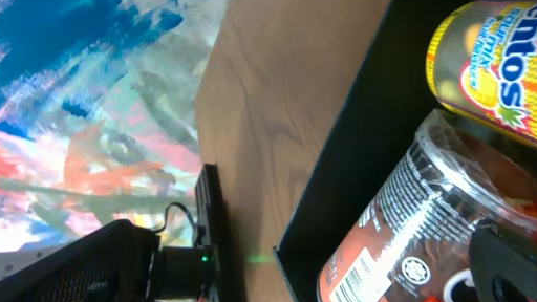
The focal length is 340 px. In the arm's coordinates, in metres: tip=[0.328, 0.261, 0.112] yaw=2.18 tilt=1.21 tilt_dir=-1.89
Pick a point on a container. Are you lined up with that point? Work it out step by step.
Container: pixel (535, 61)
Where the gripper would land, going straight down: (440, 253)
Error right in the picture ≈ 0.046 m
Error up in the picture ≈ 0.058 m
Picture right, in the arm's axes = (cos(yaw), sin(yaw)) = (cos(2.18), sin(2.18)) = (-0.572, 0.820)
Picture up, in the arm's axes = (-sin(yaw), cos(yaw)) = (-0.820, -0.572)
Move = error right × picture right + error up × picture up = 0.046 × (-0.572, 0.820) + 0.058 × (-0.820, -0.572) = (-0.074, 0.005) m
Goal = tip + move = (0.328, 0.261) + (-0.074, 0.005) = (0.254, 0.266) m
Length of the move = √((-0.074)² + 0.005²) = 0.074 m
Lined up (within 0.02 m)? 0.074 ≥ 0.02, so no
